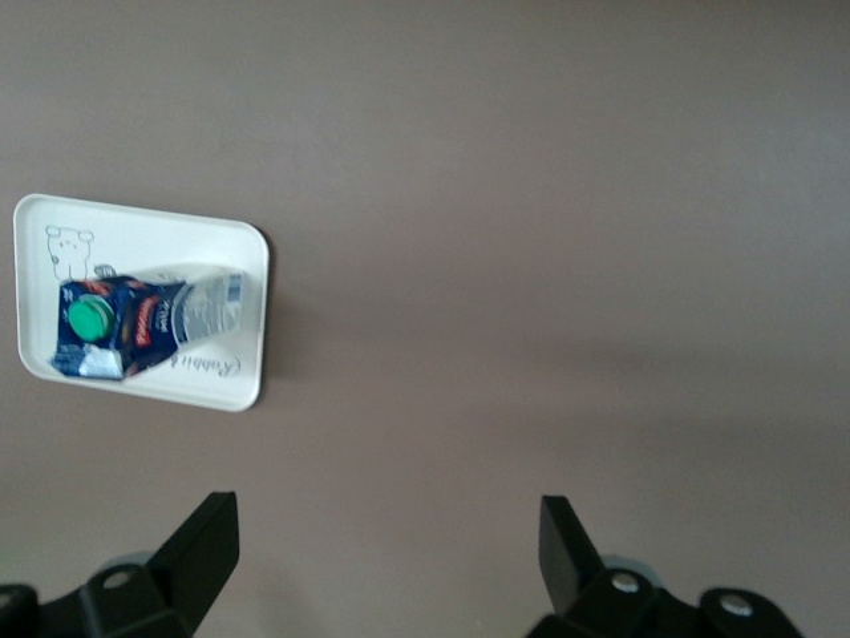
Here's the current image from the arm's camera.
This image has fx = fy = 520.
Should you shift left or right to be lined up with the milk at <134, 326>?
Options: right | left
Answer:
left
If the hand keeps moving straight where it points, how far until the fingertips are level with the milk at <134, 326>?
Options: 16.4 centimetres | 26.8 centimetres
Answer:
26.8 centimetres
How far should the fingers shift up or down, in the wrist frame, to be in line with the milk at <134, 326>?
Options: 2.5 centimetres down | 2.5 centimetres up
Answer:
2.5 centimetres up
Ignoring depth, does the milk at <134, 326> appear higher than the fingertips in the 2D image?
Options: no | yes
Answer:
yes
